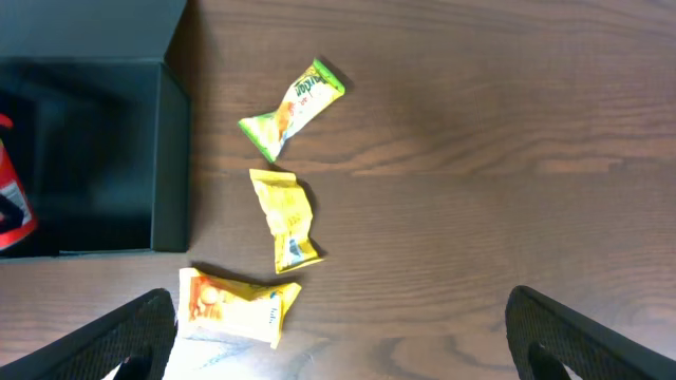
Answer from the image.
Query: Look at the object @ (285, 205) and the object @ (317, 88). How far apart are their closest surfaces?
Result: 1.2 cm.
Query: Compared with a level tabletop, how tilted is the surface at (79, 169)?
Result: 1°.
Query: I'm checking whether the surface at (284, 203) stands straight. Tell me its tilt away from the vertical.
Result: 68°.
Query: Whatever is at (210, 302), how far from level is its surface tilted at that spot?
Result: 16°.
